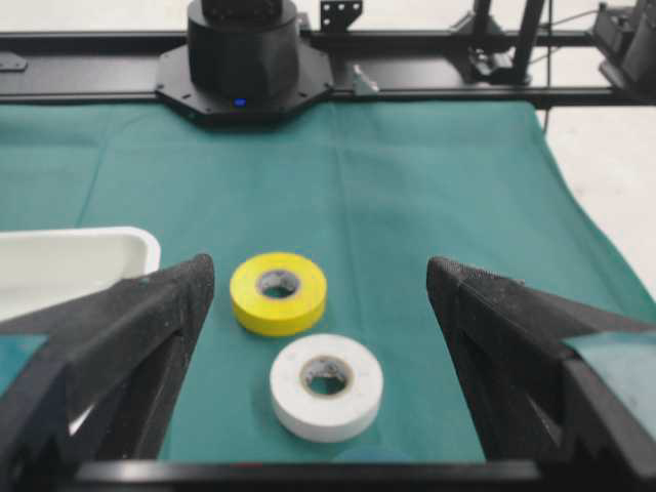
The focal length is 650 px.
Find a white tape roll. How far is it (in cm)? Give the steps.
Pixel: (320, 417)
Opposite edges: (271, 388), (382, 388)
Span in pixels = 382 − 271 = 111 px
Physical span ≈ 7.5 cm
Distance from the camera = focal length × physical span / span in pixels = 650 × 7.5 / 111 = 43.9 cm
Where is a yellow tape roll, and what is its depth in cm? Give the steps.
Pixel: (279, 289)
Opposite edges: (231, 298), (326, 290)
Span in pixels = √((326 − 231)² + (298 − 290)²) = 95 px
Physical span ≈ 7.3 cm
Distance from the camera = focal length × physical span / span in pixels = 650 × 7.3 / 95 = 49.9 cm
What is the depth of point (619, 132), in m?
2.169
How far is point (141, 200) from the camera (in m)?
0.614
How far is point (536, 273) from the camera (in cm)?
55.7
